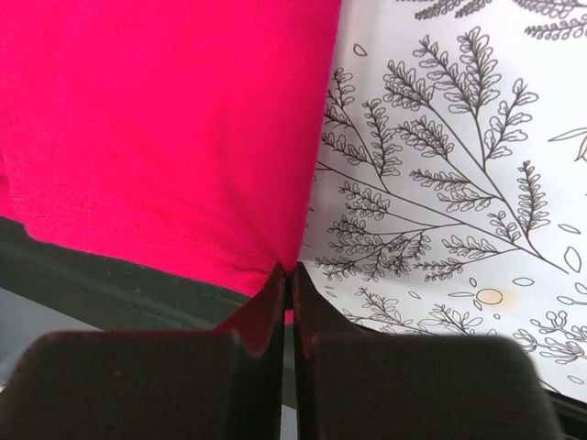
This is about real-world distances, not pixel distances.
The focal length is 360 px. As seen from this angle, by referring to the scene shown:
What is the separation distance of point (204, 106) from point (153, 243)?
68 mm

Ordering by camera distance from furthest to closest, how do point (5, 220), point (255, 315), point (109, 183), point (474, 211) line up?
point (5, 220), point (109, 183), point (474, 211), point (255, 315)

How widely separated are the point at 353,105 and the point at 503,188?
2.05 inches

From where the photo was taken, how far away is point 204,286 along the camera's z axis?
19.7cm

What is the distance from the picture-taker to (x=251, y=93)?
0.352 feet

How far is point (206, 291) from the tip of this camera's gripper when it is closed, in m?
0.071

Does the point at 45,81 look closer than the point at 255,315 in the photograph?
No

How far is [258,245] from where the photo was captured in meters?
0.139

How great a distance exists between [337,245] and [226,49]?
0.269 ft

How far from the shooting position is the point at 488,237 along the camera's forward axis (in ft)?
0.399

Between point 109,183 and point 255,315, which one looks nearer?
point 255,315

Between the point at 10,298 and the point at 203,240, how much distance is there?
28.8 centimetres

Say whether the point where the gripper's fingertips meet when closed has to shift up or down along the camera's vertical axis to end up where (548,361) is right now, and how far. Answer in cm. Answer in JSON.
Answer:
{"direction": "down", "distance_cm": 3.8}

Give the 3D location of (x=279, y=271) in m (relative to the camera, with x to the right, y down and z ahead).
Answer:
(-0.005, 0.017, 0.130)

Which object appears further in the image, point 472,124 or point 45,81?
point 45,81

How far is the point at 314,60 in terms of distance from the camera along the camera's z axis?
0.100 m

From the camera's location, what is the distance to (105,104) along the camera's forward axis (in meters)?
0.121

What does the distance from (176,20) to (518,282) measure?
0.466ft

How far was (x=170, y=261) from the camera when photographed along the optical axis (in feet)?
0.514

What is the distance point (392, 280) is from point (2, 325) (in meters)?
0.438

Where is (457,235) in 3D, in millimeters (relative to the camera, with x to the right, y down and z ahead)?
(57, 4, 125)

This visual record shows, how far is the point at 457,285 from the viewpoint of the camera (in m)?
0.139

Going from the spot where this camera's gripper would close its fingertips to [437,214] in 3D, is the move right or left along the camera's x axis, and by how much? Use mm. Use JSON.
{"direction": "right", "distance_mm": 50}

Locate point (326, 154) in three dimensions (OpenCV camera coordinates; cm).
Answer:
(1.1, -2.4, 12.2)

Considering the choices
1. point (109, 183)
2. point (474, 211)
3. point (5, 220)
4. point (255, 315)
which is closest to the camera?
point (255, 315)

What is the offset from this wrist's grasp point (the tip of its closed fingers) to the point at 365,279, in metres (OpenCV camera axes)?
(0.032, 0.004, 0.004)

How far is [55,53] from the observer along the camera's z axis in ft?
0.381
